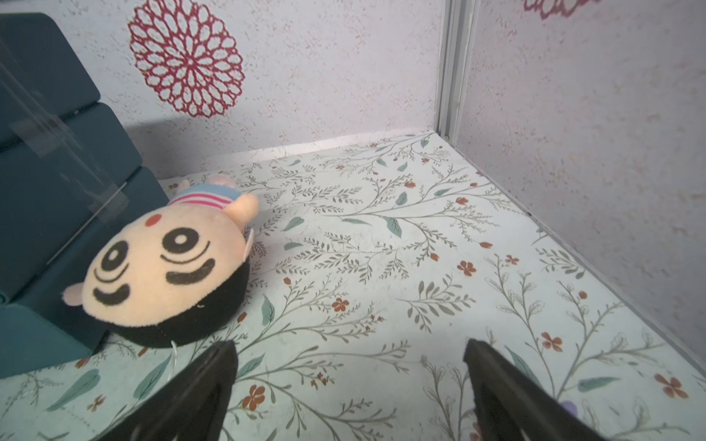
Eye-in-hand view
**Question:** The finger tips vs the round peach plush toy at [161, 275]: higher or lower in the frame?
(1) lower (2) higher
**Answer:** (1) lower

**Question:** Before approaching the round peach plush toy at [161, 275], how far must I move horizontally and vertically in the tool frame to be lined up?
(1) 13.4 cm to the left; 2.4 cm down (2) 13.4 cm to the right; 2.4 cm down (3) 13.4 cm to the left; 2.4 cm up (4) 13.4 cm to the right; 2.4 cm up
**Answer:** (1) 13.4 cm to the left; 2.4 cm down

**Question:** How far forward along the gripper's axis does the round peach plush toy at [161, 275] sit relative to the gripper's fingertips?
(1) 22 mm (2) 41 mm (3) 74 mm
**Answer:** (3) 74 mm

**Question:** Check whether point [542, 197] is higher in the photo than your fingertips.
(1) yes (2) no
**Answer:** (1) yes

